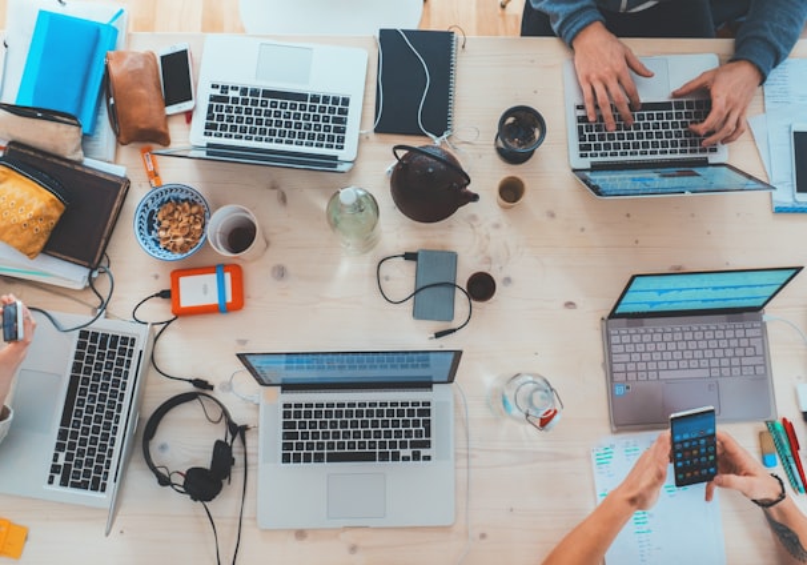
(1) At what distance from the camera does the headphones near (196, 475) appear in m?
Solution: 1.20 meters
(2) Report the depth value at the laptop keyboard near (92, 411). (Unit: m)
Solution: 1.23 meters
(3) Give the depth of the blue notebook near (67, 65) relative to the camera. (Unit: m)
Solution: 1.31 meters
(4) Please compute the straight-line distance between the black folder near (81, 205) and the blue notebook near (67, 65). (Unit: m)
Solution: 0.26 meters
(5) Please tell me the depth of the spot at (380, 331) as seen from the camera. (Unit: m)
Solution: 1.30 meters
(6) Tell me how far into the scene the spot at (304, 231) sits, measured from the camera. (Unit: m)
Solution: 1.33 meters
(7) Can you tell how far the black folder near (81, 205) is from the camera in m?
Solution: 1.30 meters
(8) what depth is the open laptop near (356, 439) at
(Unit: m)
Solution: 1.25 meters
